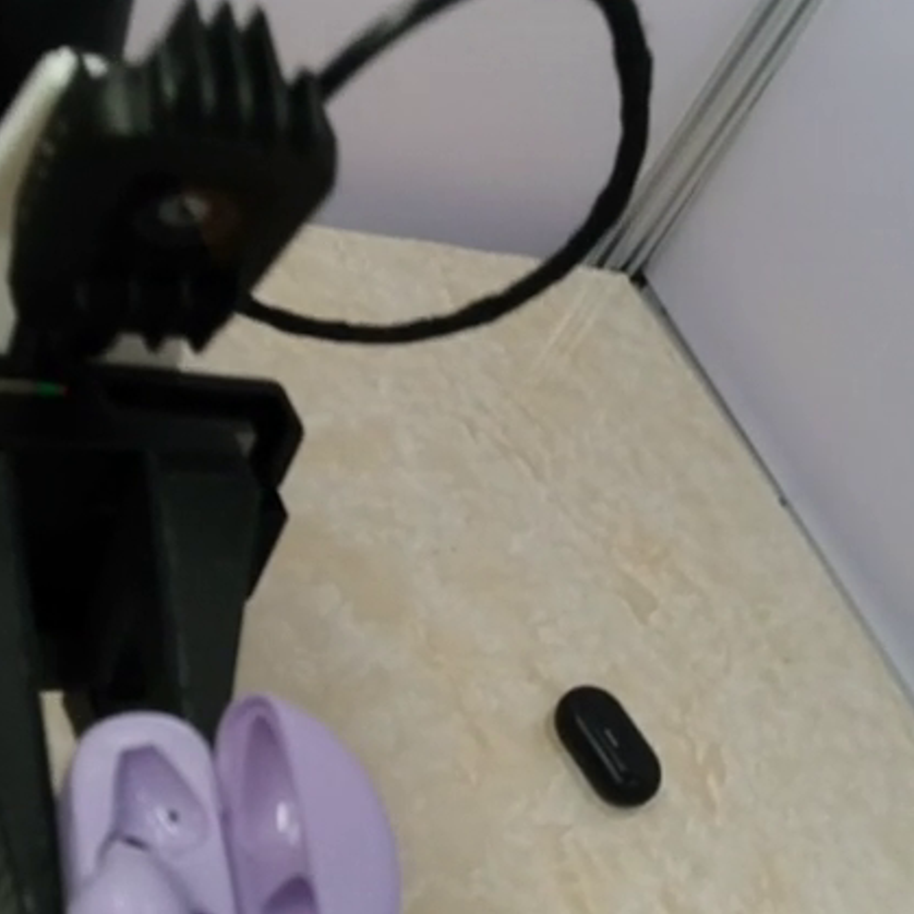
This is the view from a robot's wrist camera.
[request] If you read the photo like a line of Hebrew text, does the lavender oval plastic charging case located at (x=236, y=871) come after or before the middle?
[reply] after
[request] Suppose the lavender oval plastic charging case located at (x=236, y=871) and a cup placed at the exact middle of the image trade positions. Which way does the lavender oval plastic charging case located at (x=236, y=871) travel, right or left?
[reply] right
